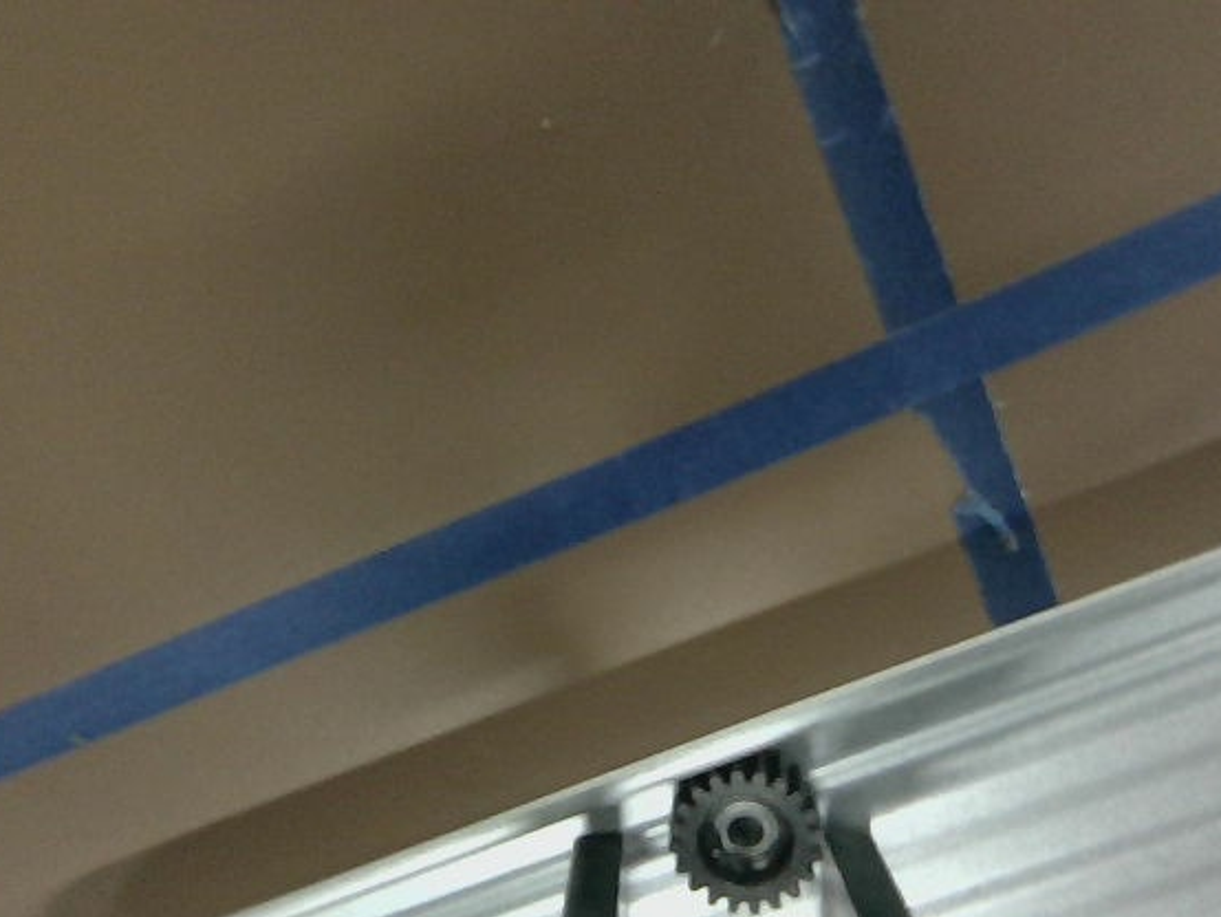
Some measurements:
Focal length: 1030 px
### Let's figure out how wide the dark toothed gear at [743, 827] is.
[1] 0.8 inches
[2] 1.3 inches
1

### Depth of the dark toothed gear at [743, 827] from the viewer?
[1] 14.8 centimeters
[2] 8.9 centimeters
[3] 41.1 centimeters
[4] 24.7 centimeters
1

